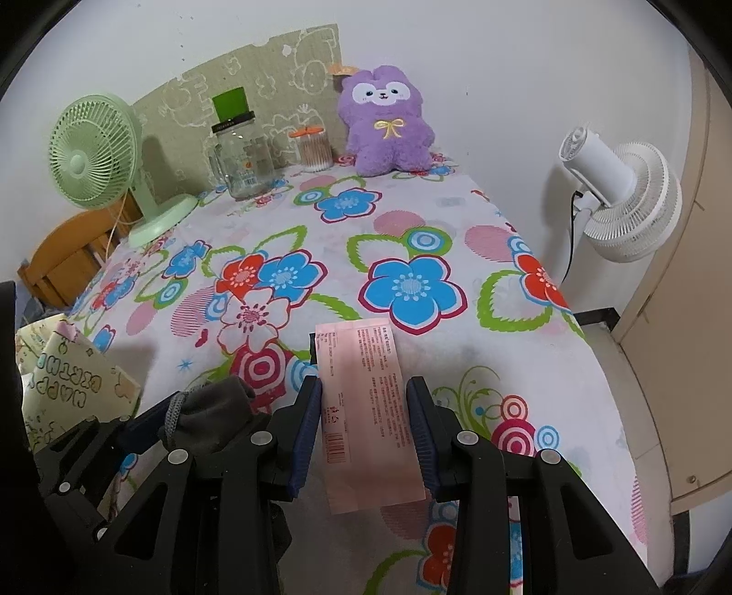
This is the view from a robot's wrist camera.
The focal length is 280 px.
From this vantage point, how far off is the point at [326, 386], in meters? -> roughly 0.124 meters
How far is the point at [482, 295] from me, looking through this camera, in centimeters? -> roughly 20.2 centimeters
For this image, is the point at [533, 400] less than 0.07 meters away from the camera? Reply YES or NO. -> NO
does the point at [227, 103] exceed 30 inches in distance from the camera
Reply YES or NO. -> NO
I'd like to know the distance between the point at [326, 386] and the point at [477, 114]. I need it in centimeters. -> roughly 58.2 centimeters
